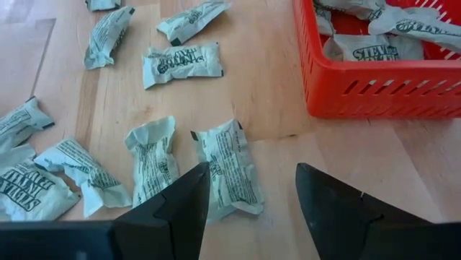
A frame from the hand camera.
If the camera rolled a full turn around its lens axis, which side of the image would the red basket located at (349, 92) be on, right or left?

Right.

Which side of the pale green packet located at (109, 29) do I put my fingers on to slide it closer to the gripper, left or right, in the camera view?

Left.

